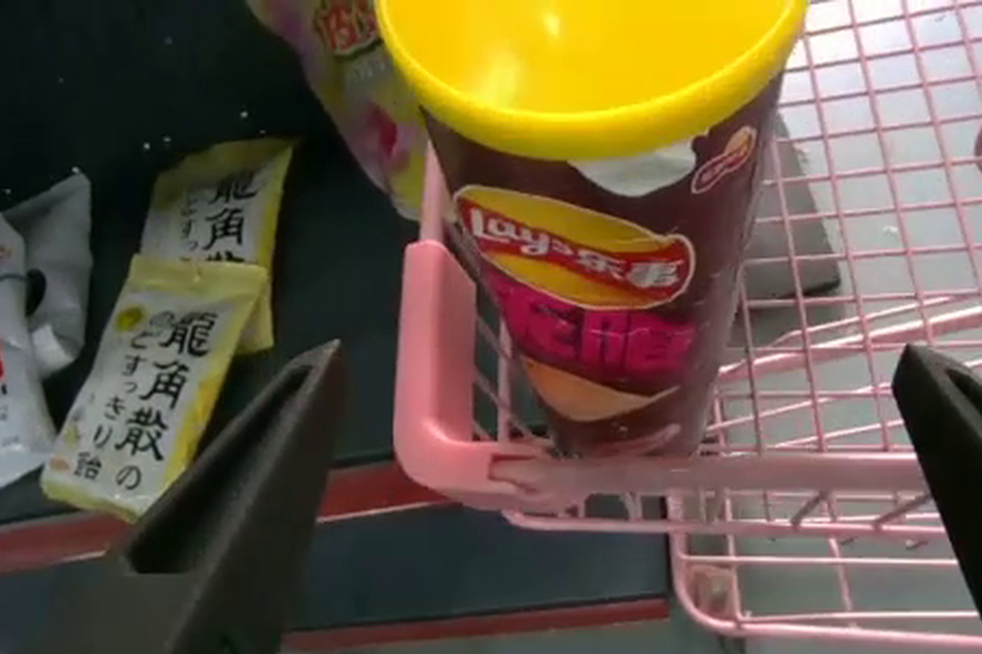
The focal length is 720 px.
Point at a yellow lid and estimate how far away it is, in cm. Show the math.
Position in the image: (563, 79)
Endpoints: (407, 79), (768, 79)
Span in pixels = 768 - 407 = 361 px
Actual span ≈ 5.3 cm
Depth = focal length * actual span / span in pixels = 720 * 5.3 / 361 = 10.6 cm
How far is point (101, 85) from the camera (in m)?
0.528
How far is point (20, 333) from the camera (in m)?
0.538
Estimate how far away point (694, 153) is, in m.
0.108
